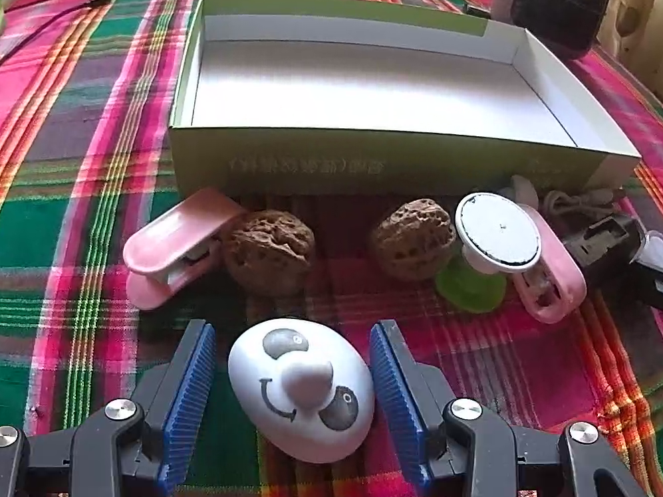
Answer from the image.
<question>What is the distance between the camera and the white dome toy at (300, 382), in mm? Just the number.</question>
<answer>95</answer>
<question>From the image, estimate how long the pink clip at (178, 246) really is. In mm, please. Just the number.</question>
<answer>47</answer>
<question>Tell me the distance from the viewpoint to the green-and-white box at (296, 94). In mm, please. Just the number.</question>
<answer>217</answer>
